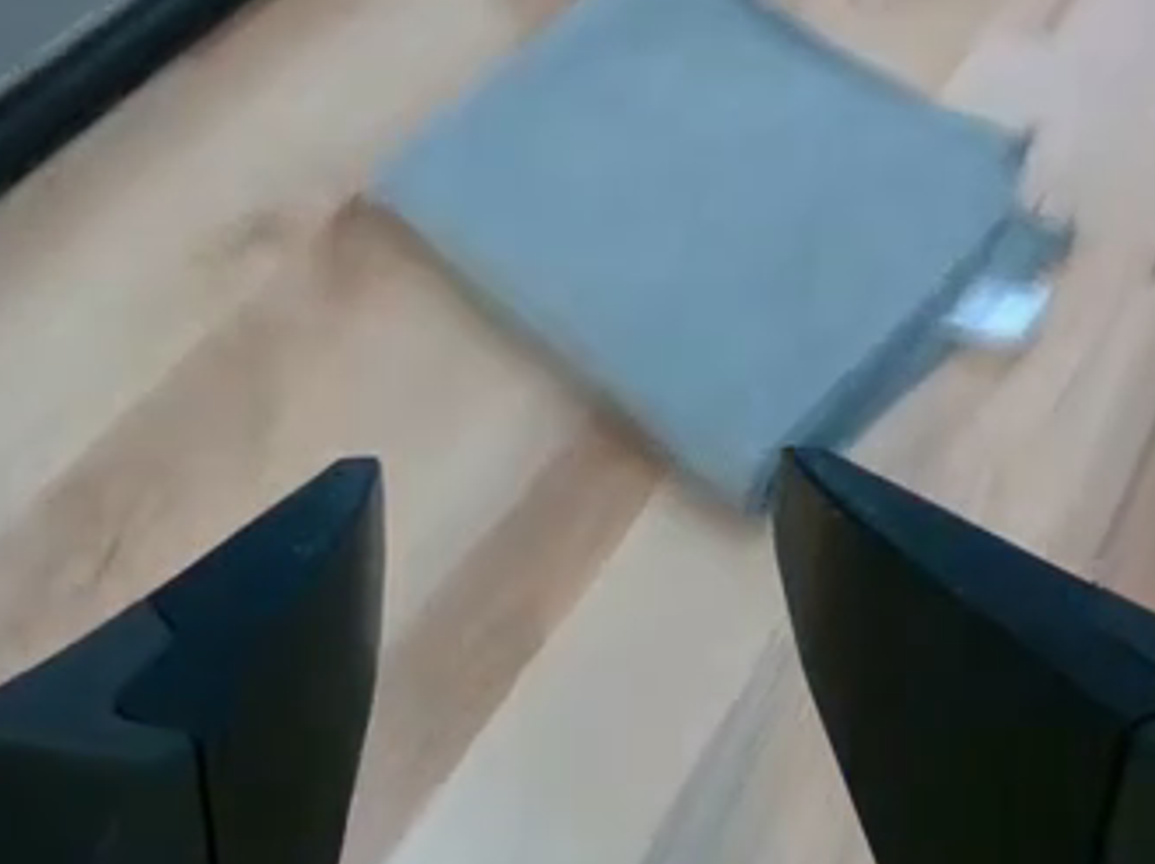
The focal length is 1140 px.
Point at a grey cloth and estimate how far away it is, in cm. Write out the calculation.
Pixel: (726, 218)
Opposite edges: (547, 29), (918, 375)
Size in the image = √((918 - 547)² + (375 - 29)²) = 507 px
Real size ≈ 15.9 cm
Distance = focal length · real size / size in the image = 1140 · 15.9 / 507 = 35.8 cm
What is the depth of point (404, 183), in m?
0.35
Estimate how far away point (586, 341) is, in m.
0.31
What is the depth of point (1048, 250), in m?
0.34
